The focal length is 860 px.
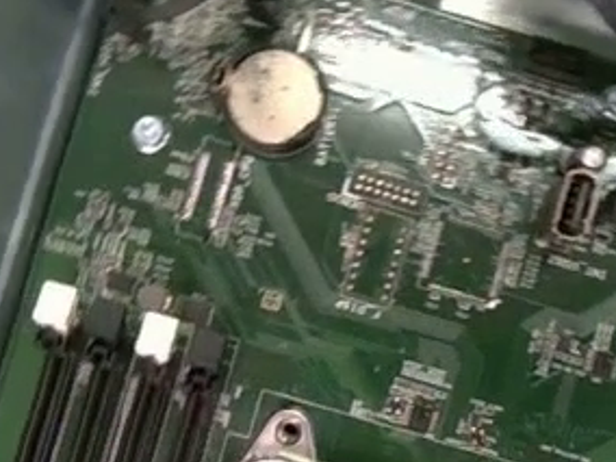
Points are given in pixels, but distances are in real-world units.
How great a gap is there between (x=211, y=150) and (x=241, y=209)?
0.56 inches

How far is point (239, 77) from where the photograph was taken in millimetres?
184

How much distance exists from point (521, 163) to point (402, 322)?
0.043m

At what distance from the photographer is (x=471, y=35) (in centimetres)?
19.0

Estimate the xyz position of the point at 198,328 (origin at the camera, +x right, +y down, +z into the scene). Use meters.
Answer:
(-0.021, 0.019, 0.167)

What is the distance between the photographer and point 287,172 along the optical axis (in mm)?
187

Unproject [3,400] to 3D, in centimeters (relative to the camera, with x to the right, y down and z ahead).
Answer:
(-6.4, 3.5, 18.0)

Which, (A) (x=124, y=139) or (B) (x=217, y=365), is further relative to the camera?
(A) (x=124, y=139)

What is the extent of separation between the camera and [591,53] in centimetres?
18.7

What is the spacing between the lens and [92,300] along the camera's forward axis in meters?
0.184

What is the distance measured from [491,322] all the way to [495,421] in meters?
0.021

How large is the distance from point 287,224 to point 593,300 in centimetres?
6.7

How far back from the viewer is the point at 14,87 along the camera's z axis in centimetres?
16.5

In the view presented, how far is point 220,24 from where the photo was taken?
192 millimetres

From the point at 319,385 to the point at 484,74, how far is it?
0.075 metres

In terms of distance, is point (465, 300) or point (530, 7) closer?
point (465, 300)

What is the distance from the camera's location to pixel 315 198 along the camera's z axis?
18.6cm

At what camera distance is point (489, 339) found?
181mm

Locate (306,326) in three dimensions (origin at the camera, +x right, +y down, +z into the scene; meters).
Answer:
(0.000, 0.020, 0.182)

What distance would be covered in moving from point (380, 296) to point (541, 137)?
0.160ft
